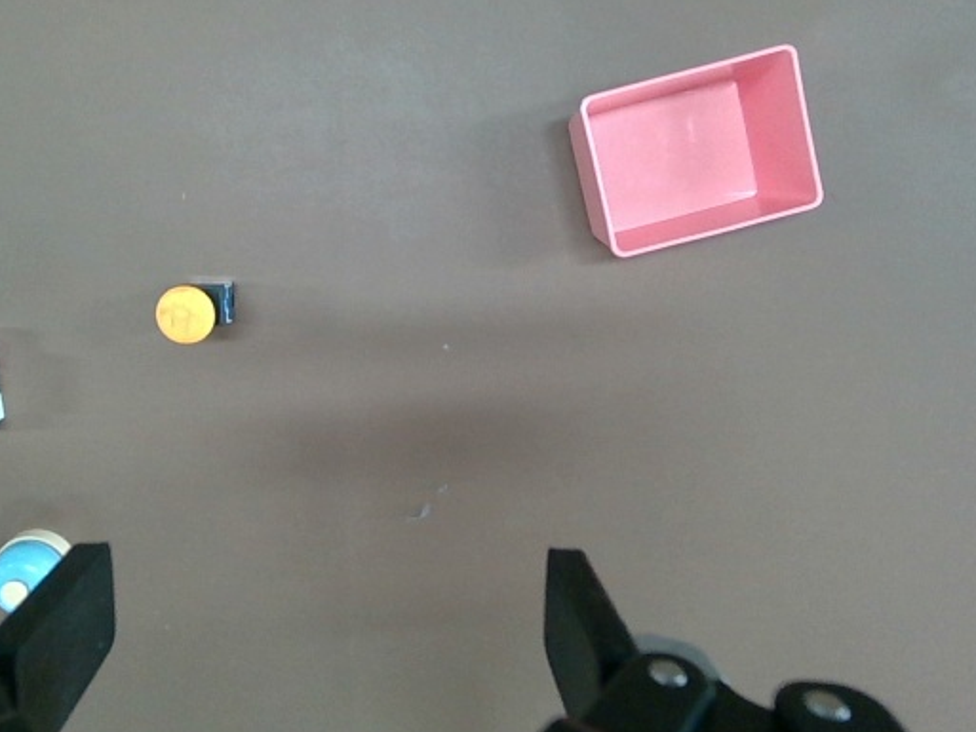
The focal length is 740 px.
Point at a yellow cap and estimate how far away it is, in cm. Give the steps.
Position in the image: (183, 307)
Edges: (156, 314), (214, 314)
Size in pixels = 214 - 156 = 58 px
Physical size: about 3.7 cm
Distance from the camera = focal length * physical size / size in pixels = 740 * 3.7 / 58 = 47.2 cm
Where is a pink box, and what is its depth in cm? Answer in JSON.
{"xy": [699, 153], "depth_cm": 54.5}
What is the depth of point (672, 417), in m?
0.571
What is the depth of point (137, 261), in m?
0.560
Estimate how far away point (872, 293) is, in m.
0.559
